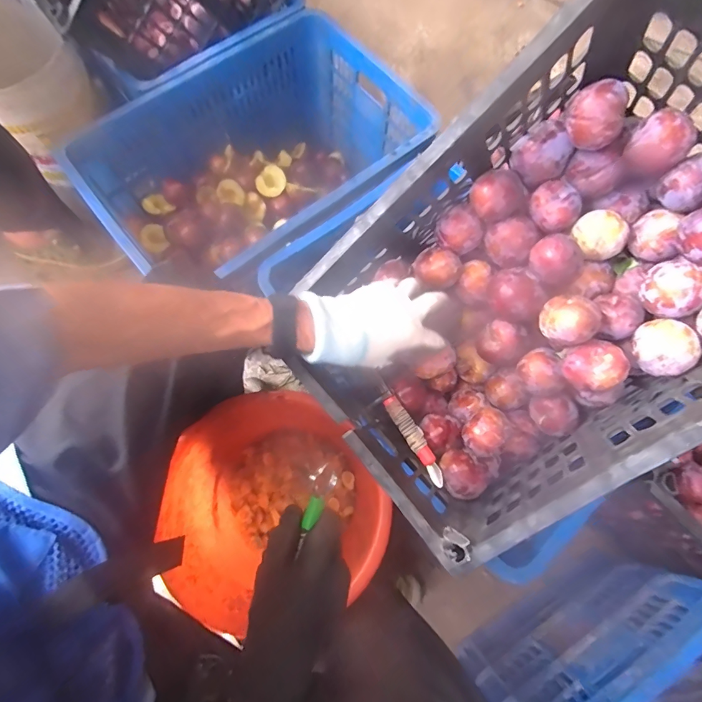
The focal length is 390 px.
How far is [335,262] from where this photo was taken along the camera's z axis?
17.33 inches

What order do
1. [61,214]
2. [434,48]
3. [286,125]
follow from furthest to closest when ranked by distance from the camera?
[434,48] → [286,125] → [61,214]

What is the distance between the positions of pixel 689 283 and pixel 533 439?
0.238 meters

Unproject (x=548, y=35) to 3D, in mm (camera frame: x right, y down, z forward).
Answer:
(169, -270, 338)

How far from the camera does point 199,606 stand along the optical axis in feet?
1.631

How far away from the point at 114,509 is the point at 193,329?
0.232m

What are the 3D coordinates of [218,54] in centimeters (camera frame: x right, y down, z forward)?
(-24.1, -53.9, 71.8)

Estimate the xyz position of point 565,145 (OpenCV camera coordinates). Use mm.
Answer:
(241, -231, 445)

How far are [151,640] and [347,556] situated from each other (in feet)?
0.829

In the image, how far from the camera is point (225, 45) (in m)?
0.715

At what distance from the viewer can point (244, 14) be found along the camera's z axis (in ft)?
2.554

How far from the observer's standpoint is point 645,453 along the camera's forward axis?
33.2 centimetres

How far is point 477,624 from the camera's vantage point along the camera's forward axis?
2.347 feet

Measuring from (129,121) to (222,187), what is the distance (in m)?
0.182

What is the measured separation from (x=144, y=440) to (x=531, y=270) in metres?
0.464

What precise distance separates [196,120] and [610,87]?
0.712 meters

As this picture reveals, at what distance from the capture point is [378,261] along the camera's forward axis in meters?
0.519

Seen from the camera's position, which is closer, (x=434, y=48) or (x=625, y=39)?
(x=625, y=39)

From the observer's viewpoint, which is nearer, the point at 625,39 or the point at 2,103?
the point at 625,39

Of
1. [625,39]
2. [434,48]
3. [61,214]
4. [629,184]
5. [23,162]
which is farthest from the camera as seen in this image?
[434,48]

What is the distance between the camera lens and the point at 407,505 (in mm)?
417

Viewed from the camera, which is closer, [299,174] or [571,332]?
[571,332]

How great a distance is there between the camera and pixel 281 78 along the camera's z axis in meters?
0.810
